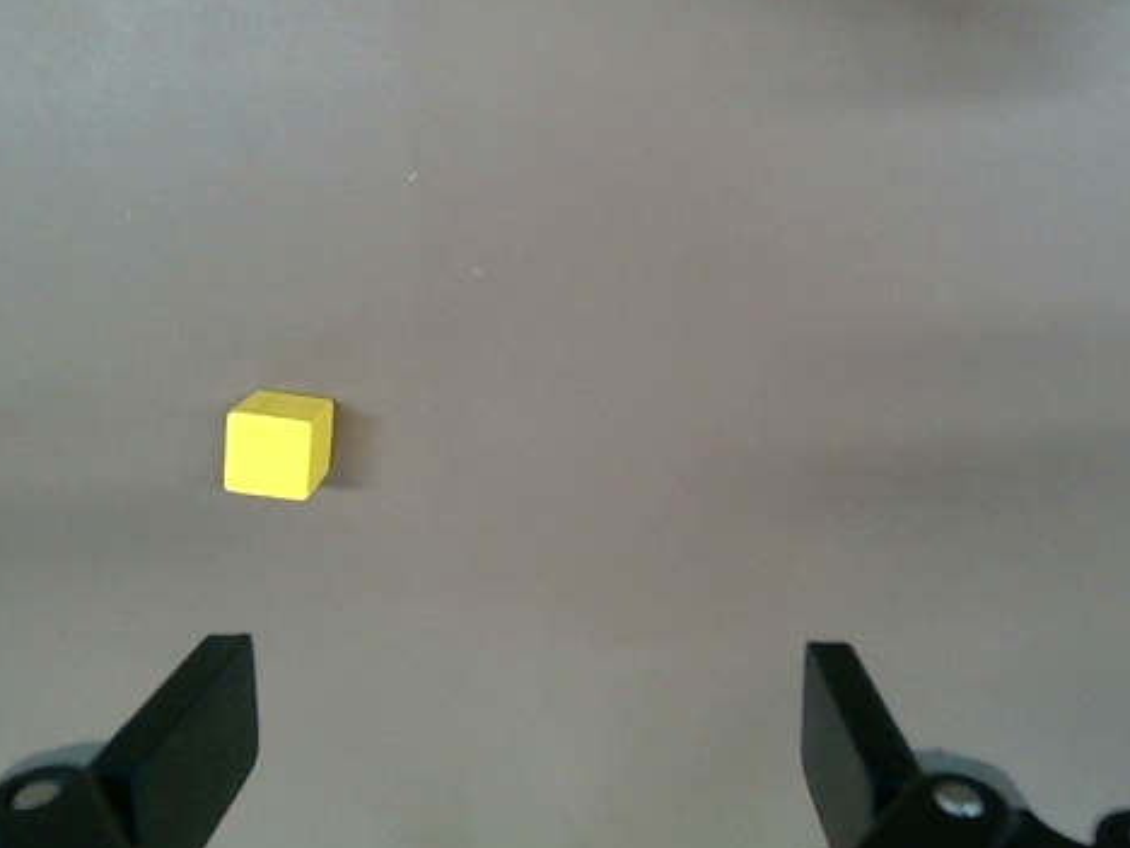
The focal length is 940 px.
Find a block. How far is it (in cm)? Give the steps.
Position in the image: (278, 448)
Endpoints: (274, 499), (283, 391)
Size in the image = sqrt((283 - 274)**2 + (499 - 391)**2) = 108 px
True size ~ 6.6 cm
Distance from the camera = focal length * true size / size in the image = 940 * 6.6 / 108 = 57.4 cm
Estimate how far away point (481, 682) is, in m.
0.62
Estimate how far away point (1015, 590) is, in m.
0.61
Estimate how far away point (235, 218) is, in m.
0.56
